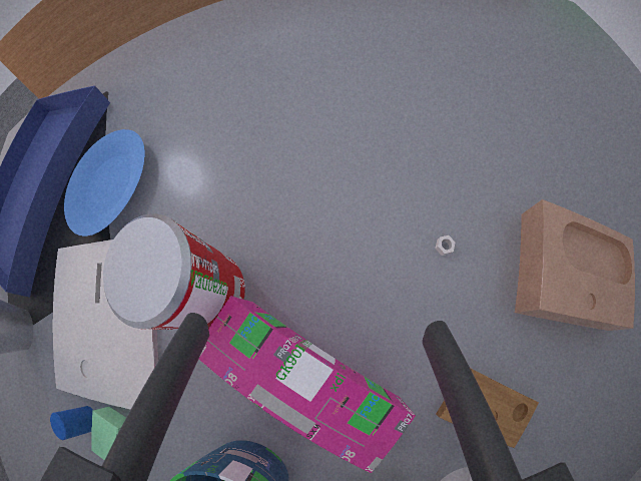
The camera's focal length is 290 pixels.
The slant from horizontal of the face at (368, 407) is 0 deg.
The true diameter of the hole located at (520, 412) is 2 cm.
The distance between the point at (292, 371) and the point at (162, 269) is 11 cm.
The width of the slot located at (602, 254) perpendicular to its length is 5 cm.
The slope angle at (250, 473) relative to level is 87 deg.
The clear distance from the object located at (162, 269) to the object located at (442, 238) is 18 cm.
